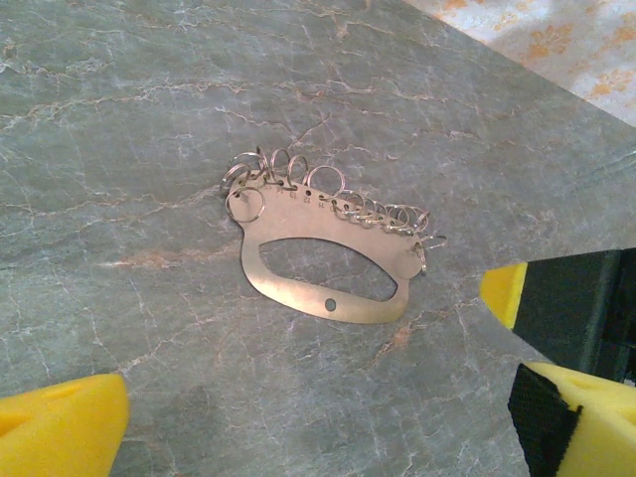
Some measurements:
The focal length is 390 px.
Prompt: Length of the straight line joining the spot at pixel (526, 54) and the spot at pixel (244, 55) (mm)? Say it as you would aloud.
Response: Three hundred eighty-five millimetres

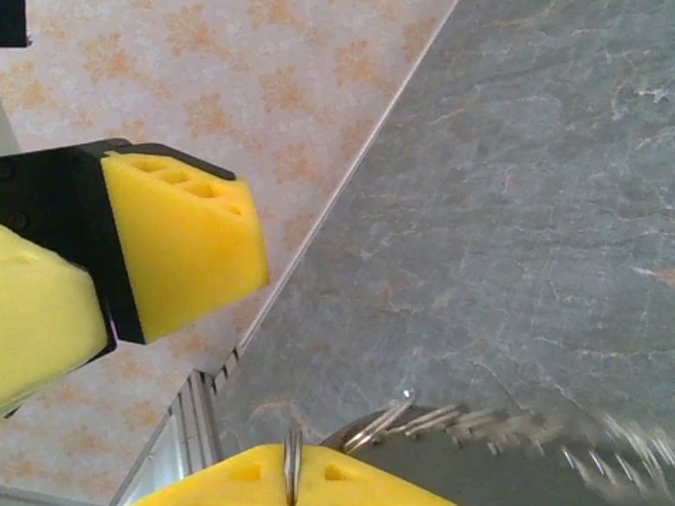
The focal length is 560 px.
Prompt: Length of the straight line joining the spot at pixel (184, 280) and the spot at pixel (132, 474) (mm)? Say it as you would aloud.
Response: Seven hundred seventy-three millimetres

